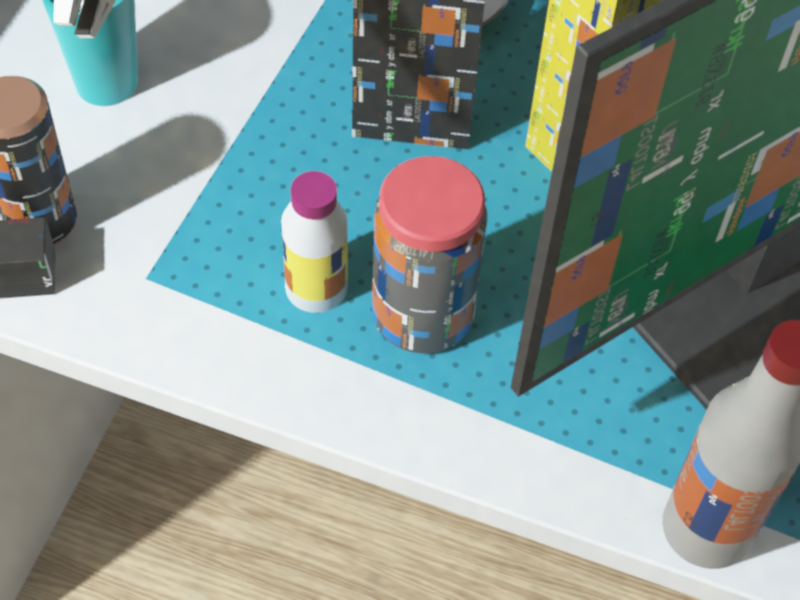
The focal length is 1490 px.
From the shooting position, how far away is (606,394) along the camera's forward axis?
102.6 cm

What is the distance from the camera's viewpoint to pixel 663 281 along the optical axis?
0.914 m

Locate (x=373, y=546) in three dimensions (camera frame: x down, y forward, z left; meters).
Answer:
(0.304, 1.841, 0.033)

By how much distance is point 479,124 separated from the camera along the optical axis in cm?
115.0

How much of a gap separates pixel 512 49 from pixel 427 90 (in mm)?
138

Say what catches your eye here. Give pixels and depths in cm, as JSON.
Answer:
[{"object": "bottle", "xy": [315, 244], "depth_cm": 98.5}, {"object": "jar", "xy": [427, 253], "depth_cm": 93.5}]

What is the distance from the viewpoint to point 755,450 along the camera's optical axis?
0.833m

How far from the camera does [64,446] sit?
1.787 m

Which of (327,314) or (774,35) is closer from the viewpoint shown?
(774,35)

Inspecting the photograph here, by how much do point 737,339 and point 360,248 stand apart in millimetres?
275

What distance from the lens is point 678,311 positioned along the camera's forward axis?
1.052m

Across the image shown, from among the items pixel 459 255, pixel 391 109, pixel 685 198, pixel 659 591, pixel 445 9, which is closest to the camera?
pixel 685 198

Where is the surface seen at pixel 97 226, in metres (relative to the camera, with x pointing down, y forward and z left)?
(-0.054, 1.088, 0.221)

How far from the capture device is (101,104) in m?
1.147

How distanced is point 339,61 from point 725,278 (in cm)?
34.9

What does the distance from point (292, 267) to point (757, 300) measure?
0.331m

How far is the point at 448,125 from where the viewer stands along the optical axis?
1114mm

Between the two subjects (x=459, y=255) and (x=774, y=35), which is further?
(x=459, y=255)
